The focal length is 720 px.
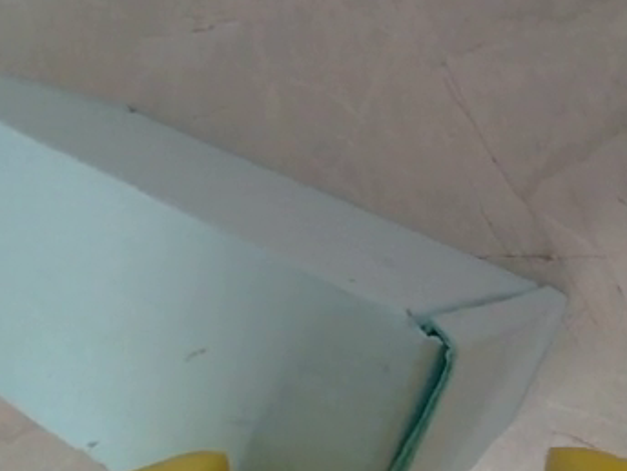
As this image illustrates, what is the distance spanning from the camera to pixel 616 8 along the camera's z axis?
6.63 inches

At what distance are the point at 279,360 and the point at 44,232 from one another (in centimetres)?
4.8

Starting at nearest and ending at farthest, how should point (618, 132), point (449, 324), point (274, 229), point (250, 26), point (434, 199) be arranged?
1. point (449, 324)
2. point (274, 229)
3. point (618, 132)
4. point (434, 199)
5. point (250, 26)

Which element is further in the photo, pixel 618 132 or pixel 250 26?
pixel 250 26

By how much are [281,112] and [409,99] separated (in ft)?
0.132

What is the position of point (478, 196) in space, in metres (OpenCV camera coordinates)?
(0.044, -0.010, 0.186)

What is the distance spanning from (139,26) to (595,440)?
18.6 centimetres

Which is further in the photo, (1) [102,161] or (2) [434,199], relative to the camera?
(2) [434,199]

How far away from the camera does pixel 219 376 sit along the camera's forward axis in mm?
100

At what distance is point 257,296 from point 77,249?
0.114 ft

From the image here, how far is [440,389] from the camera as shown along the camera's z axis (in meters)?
0.085

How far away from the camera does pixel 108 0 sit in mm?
244

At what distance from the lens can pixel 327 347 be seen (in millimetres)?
91

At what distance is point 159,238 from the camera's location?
10.6 centimetres

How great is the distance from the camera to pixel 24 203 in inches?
4.76

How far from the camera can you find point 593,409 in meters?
0.174

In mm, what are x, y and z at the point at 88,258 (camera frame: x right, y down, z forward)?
(-34, 3, 113)

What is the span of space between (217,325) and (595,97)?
119mm

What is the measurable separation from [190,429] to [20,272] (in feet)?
0.136

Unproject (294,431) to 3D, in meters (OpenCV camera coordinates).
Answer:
(-0.002, 0.025, 0.093)

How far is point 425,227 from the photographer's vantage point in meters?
0.193

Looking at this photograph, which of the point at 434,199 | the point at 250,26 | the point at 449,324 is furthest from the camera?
the point at 250,26

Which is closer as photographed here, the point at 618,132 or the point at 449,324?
the point at 449,324
